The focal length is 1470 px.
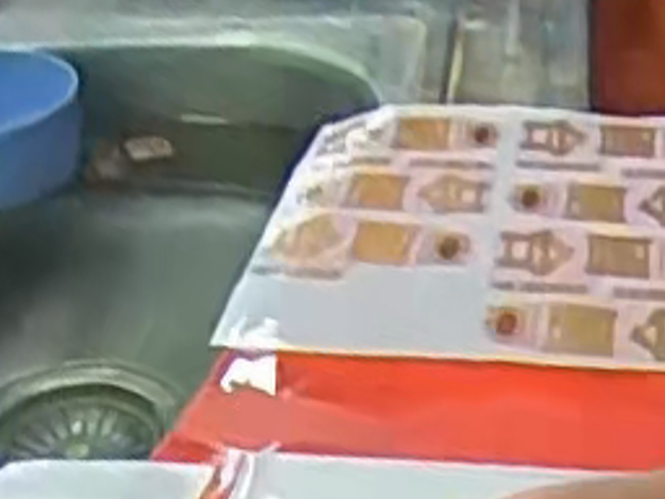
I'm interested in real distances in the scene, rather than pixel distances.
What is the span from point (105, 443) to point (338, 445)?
0.788 ft

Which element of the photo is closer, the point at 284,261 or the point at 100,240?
the point at 284,261

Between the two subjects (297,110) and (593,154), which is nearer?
(593,154)

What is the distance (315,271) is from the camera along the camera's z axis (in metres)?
0.606

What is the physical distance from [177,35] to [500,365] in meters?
0.385

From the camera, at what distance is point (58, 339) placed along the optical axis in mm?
813

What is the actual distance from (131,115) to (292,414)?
41.7cm

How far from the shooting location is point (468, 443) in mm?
499

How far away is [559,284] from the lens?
0.573 metres

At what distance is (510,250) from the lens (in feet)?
1.972

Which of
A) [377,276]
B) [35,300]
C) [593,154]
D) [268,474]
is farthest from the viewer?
[35,300]

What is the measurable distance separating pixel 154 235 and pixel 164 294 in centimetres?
3.4

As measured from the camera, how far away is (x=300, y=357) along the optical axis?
0.545 metres

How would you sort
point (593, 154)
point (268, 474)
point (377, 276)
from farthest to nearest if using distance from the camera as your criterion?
point (593, 154)
point (377, 276)
point (268, 474)

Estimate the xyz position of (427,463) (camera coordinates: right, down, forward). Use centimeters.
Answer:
(3.1, 7.1, 48.7)

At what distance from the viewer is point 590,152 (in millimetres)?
670

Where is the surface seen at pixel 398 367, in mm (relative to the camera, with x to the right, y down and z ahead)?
(24, 43, 537)

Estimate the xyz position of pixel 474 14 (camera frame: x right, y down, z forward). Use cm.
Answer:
(8.1, -13.5, 84.3)

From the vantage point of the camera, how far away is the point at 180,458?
51.5 cm

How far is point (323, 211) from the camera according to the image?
2.145 ft

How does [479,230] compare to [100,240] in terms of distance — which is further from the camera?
[100,240]

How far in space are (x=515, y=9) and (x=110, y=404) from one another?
12.63 inches

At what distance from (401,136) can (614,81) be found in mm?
512
